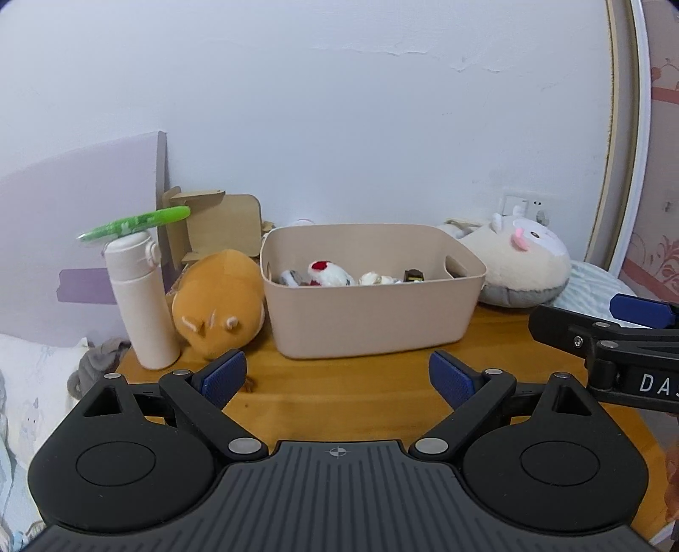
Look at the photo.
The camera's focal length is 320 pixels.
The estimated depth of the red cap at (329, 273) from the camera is 408 millimetres.
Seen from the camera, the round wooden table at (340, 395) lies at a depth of 348 millimetres.
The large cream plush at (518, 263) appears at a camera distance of 445 millimetres.
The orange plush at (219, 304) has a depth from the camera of 353 millimetres.
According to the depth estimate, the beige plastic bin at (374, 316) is 362 millimetres from the camera.
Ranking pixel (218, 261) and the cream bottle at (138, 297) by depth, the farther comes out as pixel (218, 261).
